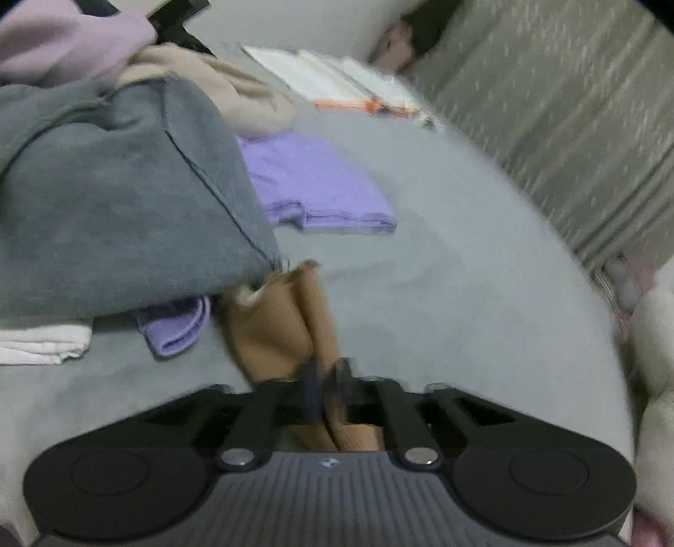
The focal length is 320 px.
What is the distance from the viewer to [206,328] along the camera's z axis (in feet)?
0.577

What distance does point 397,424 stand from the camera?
0.236ft

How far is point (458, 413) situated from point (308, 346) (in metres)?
0.089

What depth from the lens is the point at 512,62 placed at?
143.6cm

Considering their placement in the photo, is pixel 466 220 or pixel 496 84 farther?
pixel 496 84

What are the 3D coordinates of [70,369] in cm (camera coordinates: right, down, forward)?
(-13.7, 4.1, 12.0)

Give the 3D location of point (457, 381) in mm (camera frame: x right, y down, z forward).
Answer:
(111, 79, 254)

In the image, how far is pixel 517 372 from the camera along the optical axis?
0.309 meters

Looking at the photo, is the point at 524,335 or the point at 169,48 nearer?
the point at 169,48

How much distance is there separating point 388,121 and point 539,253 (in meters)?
0.480

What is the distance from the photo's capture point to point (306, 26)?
1284 millimetres

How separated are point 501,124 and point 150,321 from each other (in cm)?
230.2

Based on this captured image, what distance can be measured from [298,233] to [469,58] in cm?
229.9

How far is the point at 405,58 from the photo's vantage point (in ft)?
5.461

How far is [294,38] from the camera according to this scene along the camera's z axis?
132.1cm

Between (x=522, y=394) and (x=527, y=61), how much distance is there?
7.411 feet

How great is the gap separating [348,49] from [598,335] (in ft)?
6.844

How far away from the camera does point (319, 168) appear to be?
320mm

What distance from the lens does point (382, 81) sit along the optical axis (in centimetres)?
80.4

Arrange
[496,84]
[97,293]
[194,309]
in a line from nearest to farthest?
1. [97,293]
2. [194,309]
3. [496,84]

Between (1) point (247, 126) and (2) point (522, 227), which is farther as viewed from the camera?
(2) point (522, 227)

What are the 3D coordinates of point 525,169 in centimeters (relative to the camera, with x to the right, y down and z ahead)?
(131.7, -82.2, 172.7)

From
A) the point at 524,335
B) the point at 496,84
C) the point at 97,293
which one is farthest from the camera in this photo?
the point at 496,84
